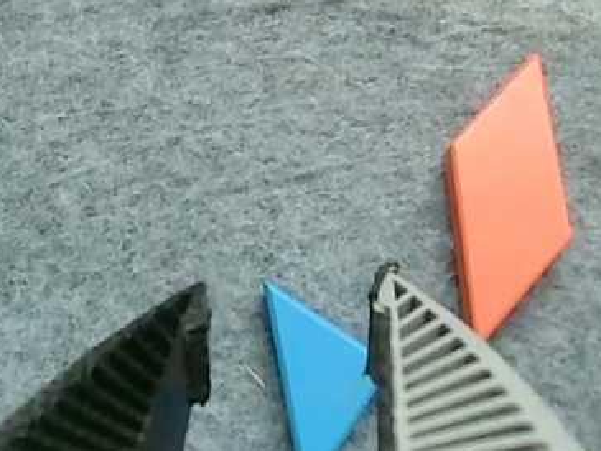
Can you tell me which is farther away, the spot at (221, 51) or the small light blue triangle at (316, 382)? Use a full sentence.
For the spot at (221, 51) versus the small light blue triangle at (316, 382), the deeper object is the spot at (221, 51).
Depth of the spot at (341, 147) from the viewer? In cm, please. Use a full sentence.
The spot at (341, 147) appears at a camera distance of 19.0 centimeters.
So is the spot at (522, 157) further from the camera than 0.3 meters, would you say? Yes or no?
no
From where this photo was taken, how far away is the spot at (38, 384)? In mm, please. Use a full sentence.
From the lens, the spot at (38, 384) is about 172 millimeters away.
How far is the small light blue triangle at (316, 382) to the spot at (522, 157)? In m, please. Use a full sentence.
The small light blue triangle at (316, 382) and the spot at (522, 157) sit about 0.072 meters from each other.
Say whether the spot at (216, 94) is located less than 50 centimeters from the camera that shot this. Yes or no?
yes
